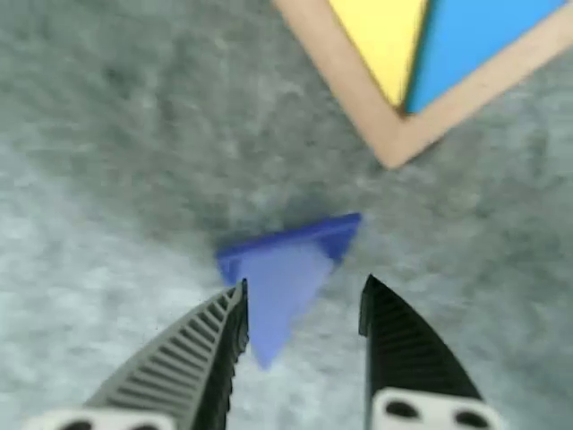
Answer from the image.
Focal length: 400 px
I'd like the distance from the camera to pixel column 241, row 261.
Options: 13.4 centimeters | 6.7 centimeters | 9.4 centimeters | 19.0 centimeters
13.4 centimeters
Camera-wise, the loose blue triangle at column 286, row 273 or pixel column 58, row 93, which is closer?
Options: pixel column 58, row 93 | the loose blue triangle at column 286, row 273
pixel column 58, row 93
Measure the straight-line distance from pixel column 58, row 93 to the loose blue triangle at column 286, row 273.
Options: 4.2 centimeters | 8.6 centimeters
8.6 centimeters
